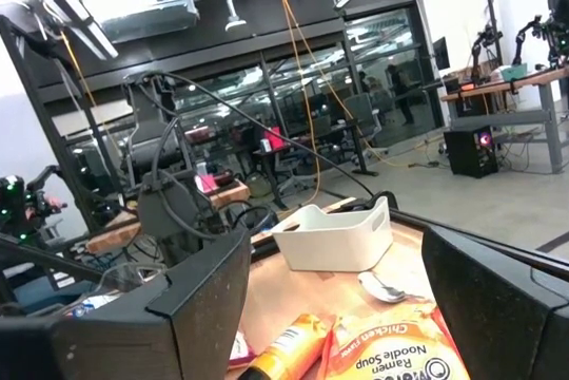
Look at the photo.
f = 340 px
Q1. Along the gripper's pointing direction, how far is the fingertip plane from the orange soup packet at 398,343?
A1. It's 152 mm.

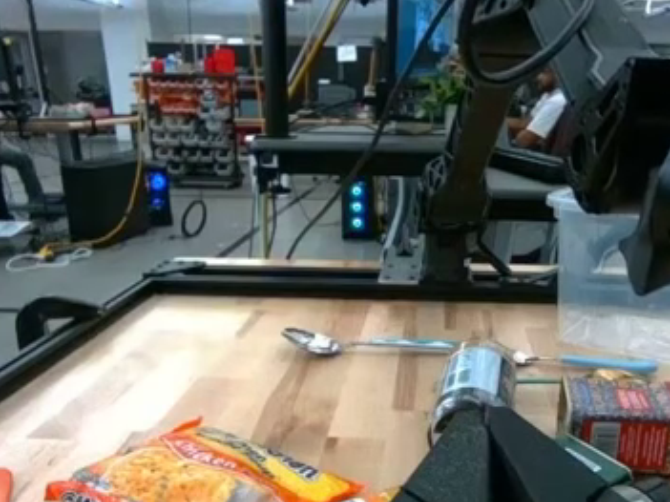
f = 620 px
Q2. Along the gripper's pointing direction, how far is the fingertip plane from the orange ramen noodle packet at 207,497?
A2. It's 179 mm.

